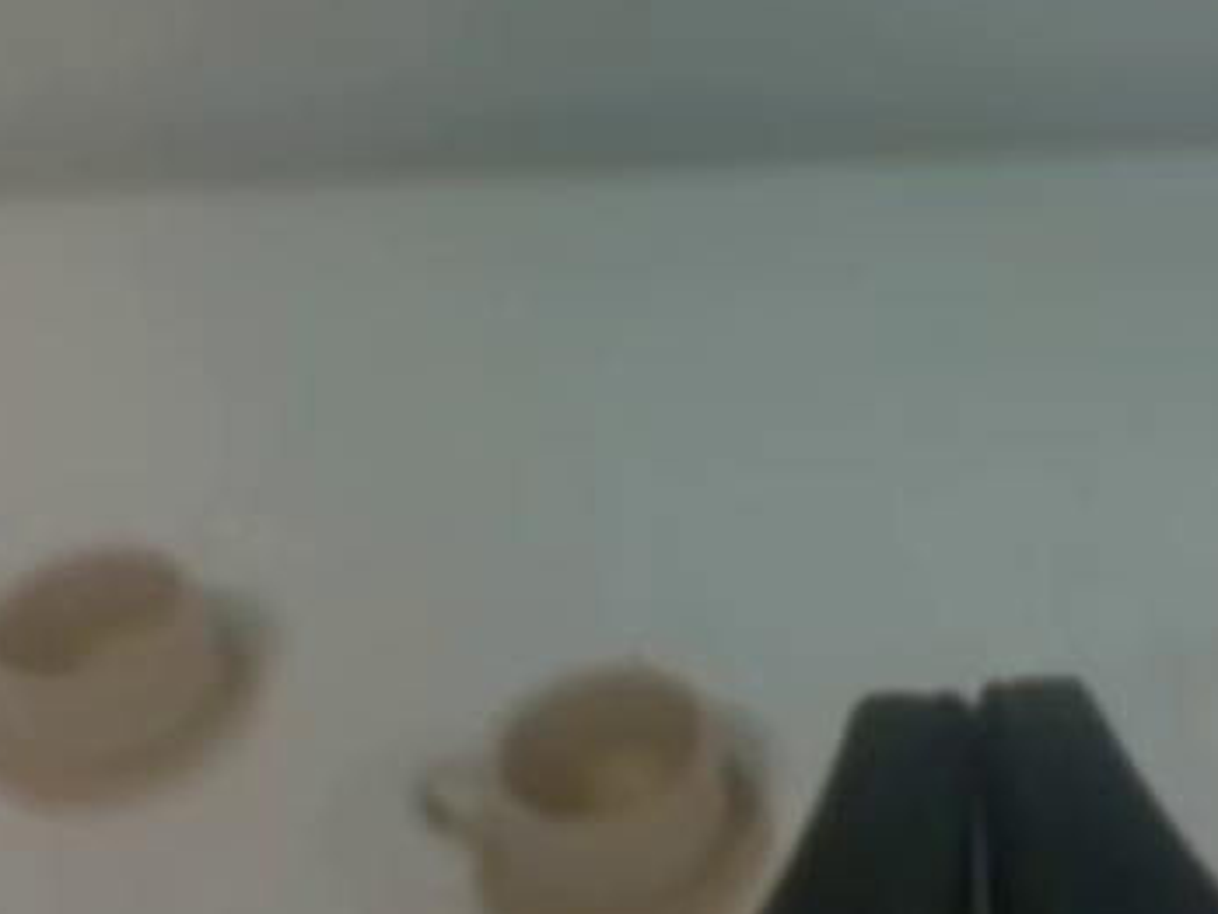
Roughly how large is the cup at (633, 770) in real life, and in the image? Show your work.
True span ≈ 5.5 cm
Edge pixels: (506, 868), (712, 711)
Span in the image = √((712 - 506)² + (868 - 711)²) = 259 px
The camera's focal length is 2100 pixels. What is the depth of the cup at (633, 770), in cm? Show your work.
Depth = focal length × true span / span in the image = 2100 × 5.5 / 259 = 44.6 cm
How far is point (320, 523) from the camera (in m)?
0.595
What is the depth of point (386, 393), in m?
0.644
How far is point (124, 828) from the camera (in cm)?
50.7
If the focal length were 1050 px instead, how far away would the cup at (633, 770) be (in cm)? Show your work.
Depth = focal length × true span / span in the image = 1050 × 5.5 / 259 = 22.3 cm
